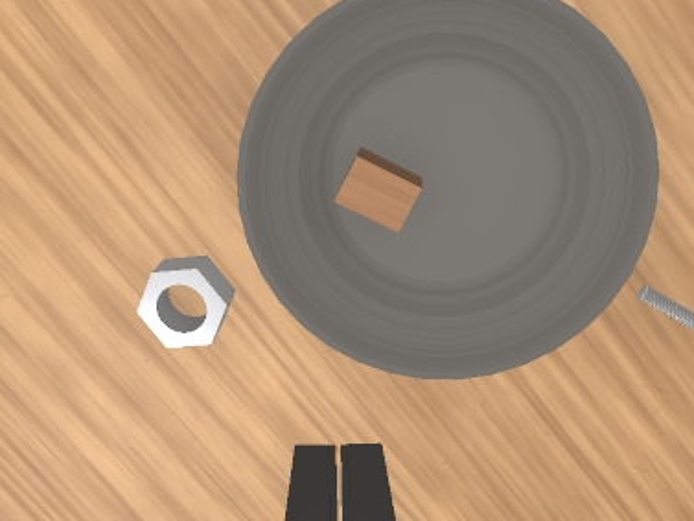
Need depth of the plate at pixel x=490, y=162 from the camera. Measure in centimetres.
32.9 centimetres
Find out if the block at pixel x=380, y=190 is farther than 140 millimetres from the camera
yes
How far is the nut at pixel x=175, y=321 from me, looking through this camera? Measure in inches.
14.0 inches
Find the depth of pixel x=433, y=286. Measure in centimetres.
34.5 centimetres
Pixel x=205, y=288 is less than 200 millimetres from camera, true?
no
